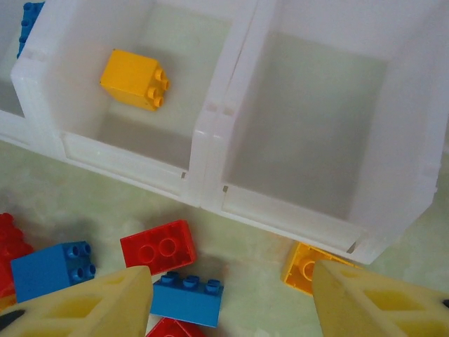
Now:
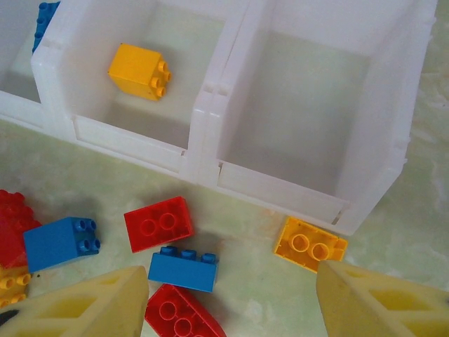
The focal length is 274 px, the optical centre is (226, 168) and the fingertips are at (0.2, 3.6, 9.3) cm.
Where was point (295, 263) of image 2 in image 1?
[307, 294]
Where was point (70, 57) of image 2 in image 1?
[56, 69]
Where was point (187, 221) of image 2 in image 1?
[189, 247]
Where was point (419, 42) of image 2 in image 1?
out of view
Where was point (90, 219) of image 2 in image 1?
[84, 242]
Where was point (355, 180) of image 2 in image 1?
[373, 204]
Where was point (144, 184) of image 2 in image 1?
[142, 203]
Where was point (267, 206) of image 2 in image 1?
[276, 232]
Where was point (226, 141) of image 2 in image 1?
[231, 160]
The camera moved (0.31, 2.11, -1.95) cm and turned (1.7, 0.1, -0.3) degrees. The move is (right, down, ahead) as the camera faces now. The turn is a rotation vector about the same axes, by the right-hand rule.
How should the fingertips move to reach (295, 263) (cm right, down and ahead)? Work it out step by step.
Same point in image 1: (307, 294)
Lens distortion: small
Corrected for the turn = (307, 294) rotated by (-1.7, -0.1, 0.3) degrees = (307, 304)
Shift in y = 304 - 263 = 41 px
Pixels from centre = 304 - 168 = 136 px
Depth = (focal length * move down - pixels from centre * move ahead) / shift = (274 * 2.11 - 136 * (-1.95)) / 41 = (578.14 - (-265.2)) / 41 = 843.34 / 41 = 20.6 cm
Right of the camera = (x - centre x) * depth / focal length = (295 - 226) * 20.6 / 274 = 5.2 cm
Down from the camera = (y - centre y) * depth / focal length = (263 - 168) * 20.6 / 274 = 7.1 cm
From the fingertips = (right, down, depth) - fingertips = (5.2, 7.1, 20.6) - (0.2, 3.6, 9.3) = (5.0, 3.5, 11.3) cm
Is that point where the fingertips would close? no
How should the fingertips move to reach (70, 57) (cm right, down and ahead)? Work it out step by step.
Same point in image 1: (56, 69)
Lens distortion: small
Corrected for the turn = (56, 69) rotated by (-1.7, -0.1, 0.3) degrees = (58, 77)
Shift in y = 77 - 57 = 20 px
Pixels from centre = 77 - 168 = -91 px
Depth = (focal length * move down - pixels from centre * move ahead) / shift = (274 * 2.11 - (-91) * (-1.95)) / 20 = (578.14 - 177.45) / 20 = 400.69 / 20 = 20.0 cm
Right of the camera ≈ -11.5 cm
Down from the camera ≈ -8.3 cm
From the fingertips = (right, down, depth) - fingertips = (-11.5, -8.3, 20.0) - (0.2, 3.6, 9.3) = (-11.7, -11.9, 10.7) cm
Is that point where the fingertips would close? no
